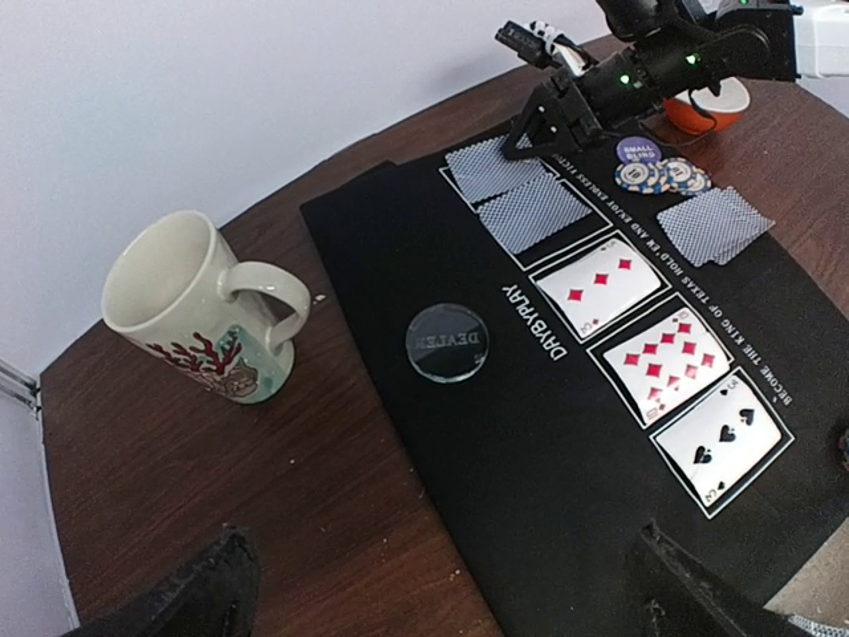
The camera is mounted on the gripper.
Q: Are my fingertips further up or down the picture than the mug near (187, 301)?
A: down
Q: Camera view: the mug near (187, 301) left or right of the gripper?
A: left
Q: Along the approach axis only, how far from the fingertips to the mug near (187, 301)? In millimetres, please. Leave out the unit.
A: 143
